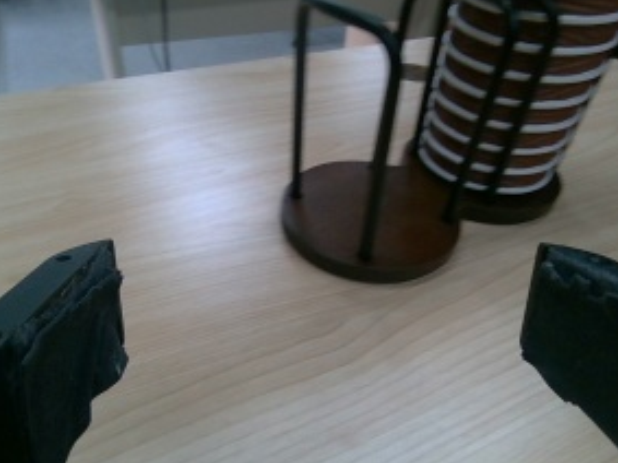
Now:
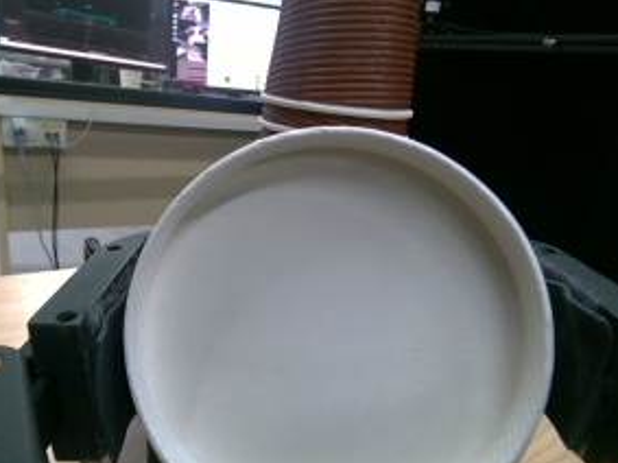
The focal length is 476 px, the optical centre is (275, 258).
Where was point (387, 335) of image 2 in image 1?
out of view
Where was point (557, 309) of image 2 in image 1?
on the gripper
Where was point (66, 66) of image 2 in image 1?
out of view
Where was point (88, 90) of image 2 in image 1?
out of view
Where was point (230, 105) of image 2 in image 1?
out of view
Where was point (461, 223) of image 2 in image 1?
out of view
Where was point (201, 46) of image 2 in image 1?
out of view
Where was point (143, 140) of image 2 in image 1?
out of view
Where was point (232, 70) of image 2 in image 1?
out of view
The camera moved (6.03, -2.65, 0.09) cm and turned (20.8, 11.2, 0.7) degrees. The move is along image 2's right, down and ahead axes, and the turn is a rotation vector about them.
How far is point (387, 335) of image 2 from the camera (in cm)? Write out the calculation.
Match in image 1: out of view, so can't triangulate
Depth by eye ≈ 8.4 cm
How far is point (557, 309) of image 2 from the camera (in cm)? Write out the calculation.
Match in image 1: it moves with the camera, so can't triangulate
Depth by eye ≈ 8.2 cm
